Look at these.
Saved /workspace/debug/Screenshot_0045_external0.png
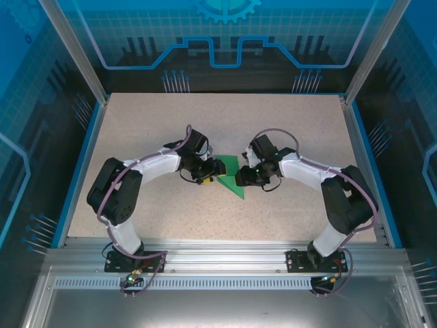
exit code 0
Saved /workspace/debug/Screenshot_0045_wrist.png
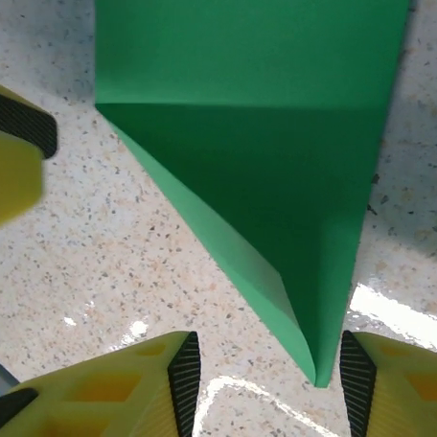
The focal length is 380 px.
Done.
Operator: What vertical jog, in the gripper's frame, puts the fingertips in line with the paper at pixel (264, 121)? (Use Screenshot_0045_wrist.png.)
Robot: up: 4.3cm
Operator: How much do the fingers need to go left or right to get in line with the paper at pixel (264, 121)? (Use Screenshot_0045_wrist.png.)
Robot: left: 0.2cm
